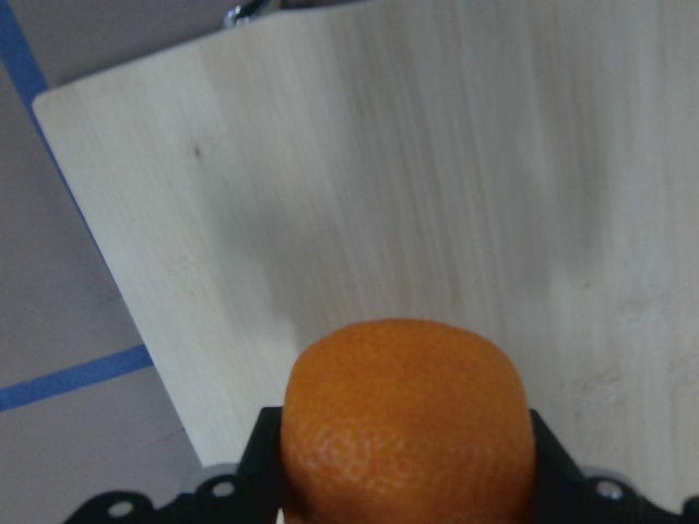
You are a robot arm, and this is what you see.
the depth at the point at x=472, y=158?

The camera is separated from the point at x=472, y=158 by 16.5 centimeters.

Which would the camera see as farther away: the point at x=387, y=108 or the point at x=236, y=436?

As for the point at x=387, y=108 and the point at x=236, y=436, the farther away is the point at x=236, y=436.

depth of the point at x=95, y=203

The camera is separated from the point at x=95, y=203 by 17.0 centimeters.

